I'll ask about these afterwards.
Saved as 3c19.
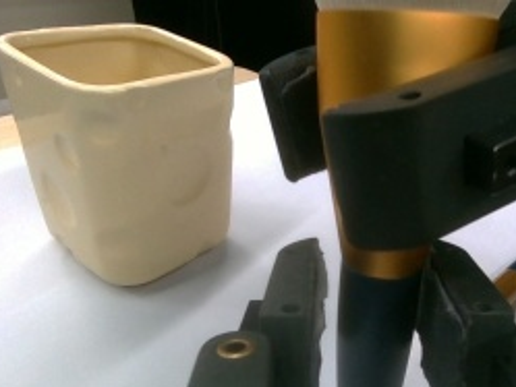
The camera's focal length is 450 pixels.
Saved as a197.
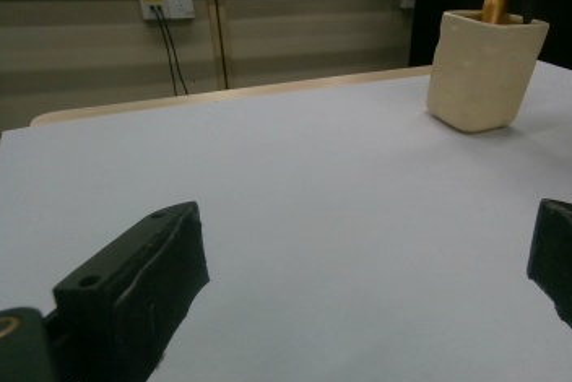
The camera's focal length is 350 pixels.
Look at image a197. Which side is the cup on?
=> right
